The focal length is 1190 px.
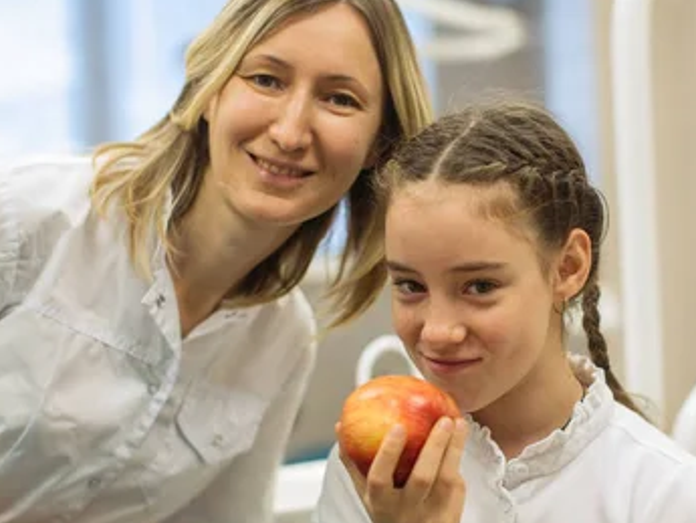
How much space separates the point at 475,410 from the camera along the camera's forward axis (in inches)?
37.9

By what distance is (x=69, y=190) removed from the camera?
1243 millimetres

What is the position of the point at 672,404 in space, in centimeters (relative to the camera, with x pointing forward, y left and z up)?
(291, -81, -36)

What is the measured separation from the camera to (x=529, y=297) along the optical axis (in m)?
0.91

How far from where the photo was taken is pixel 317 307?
4.59ft

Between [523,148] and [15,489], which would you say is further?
[15,489]

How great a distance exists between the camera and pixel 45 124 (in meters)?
3.28

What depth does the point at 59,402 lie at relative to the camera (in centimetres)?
122

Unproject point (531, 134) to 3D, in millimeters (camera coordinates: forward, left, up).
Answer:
(980, -151, 105)

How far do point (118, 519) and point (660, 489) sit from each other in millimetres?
645

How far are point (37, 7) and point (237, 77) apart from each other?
7.64ft

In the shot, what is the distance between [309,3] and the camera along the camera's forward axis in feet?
3.71

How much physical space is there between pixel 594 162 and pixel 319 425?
3.27 feet

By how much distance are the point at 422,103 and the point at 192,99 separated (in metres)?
0.23

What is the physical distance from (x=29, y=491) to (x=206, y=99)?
449 mm

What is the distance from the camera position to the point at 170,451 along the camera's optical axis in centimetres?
128

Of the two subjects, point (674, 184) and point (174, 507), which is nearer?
point (174, 507)

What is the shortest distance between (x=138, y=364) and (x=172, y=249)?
127 mm

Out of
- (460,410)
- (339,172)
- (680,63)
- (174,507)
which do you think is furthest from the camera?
(680,63)

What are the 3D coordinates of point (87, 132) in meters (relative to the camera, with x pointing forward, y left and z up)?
(3.29, 0.70, 0.35)

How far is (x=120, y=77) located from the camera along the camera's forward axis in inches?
130

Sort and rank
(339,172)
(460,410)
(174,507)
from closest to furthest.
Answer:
(460,410)
(339,172)
(174,507)
